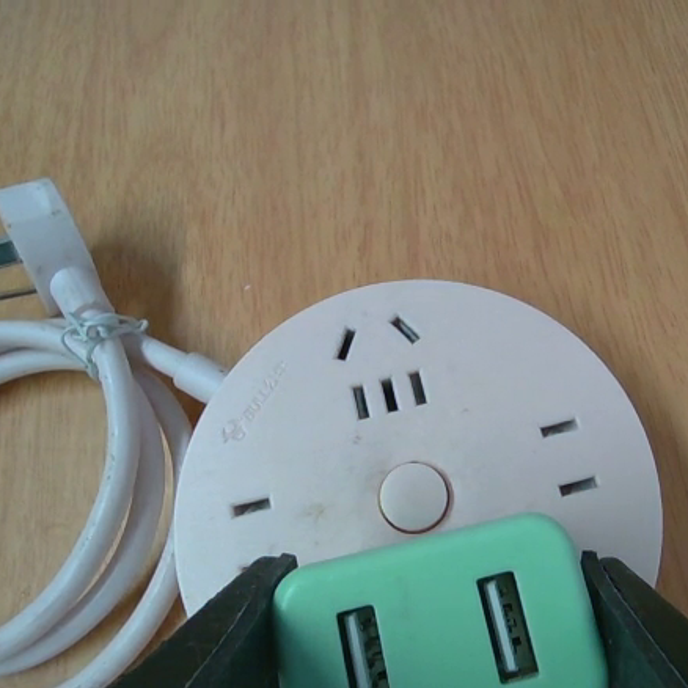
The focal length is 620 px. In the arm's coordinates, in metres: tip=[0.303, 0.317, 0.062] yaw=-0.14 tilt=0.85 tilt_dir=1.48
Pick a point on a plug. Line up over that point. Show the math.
Plug: pixel (454, 640)
Spot straight below the gripper: (437, 591)
Gap right in the image ≈ 0.003 m
Gap up in the image ≈ -0.007 m
Image right, in the arm's axes = (cos(yaw), sin(yaw)) = (cos(-0.14), sin(-0.14)) = (0.990, -0.140)
Image up, in the arm's axes = (-sin(yaw), cos(yaw)) = (0.140, 0.990)
Move = gap right * image right + gap up * image up = 0.003 * (0.990, -0.140) + (-0.007) * (0.140, 0.990) = (0.002, -0.007) m
Goal = tip + move = (0.303, 0.317) + (0.002, -0.007) = (0.305, 0.310) m
Distance to move = sqrt(0.002^2 + (-0.007)^2) = 0.007 m
Lined up to begin with (within 0.02 m)? 0.007 < 0.02, so yes
